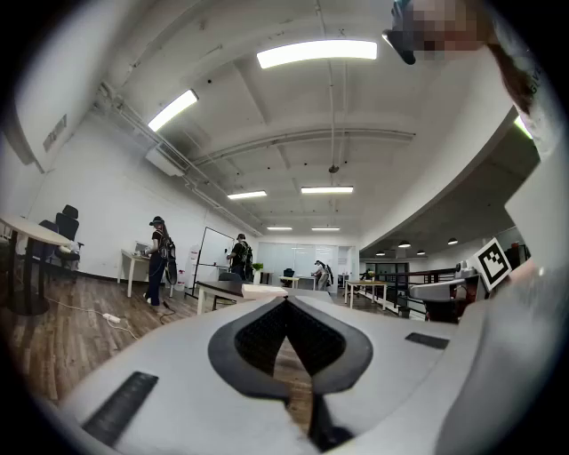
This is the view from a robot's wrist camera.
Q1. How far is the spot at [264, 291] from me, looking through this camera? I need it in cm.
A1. roughly 95 centimeters

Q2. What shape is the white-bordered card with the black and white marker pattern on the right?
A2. Square

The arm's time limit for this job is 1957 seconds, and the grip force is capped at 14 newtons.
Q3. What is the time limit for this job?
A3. 1957 seconds

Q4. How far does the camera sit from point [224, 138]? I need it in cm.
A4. roughly 261 centimeters

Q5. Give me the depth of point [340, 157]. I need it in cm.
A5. roughly 286 centimeters

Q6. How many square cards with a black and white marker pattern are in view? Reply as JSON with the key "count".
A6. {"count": 1}

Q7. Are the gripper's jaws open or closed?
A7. Closed, with the tips touching

